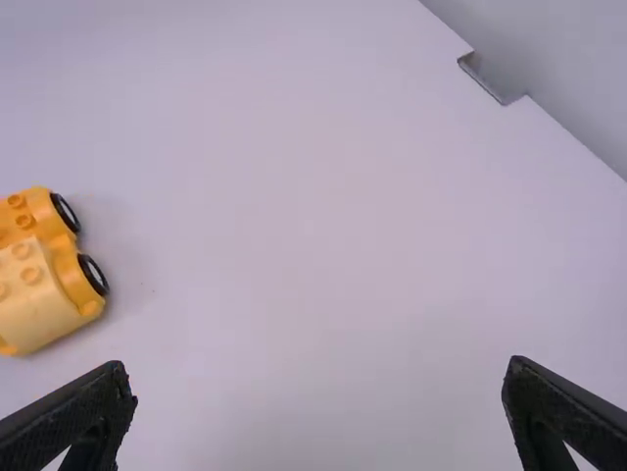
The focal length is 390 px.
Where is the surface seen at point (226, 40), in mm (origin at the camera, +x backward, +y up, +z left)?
(-337, 175, 78)

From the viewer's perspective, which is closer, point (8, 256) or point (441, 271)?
point (8, 256)

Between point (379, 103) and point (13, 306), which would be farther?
point (379, 103)

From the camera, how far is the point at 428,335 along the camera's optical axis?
23.8cm

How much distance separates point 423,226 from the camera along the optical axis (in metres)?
0.27

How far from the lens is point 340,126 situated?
0.30 meters

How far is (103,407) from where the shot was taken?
0.08 metres

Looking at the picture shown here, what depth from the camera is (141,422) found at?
0.20m

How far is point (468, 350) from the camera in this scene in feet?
0.77

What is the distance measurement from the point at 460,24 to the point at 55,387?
0.45 metres

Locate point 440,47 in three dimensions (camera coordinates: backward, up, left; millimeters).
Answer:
(-360, 181, -118)

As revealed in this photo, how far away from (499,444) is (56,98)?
0.38 metres

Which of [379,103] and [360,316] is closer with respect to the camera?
[360,316]

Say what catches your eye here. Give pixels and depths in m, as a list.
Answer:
- paler yellow block [32, 293]: 0.192 m

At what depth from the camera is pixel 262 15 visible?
35.6 cm

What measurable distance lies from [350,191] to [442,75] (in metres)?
0.16

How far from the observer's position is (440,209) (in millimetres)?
279
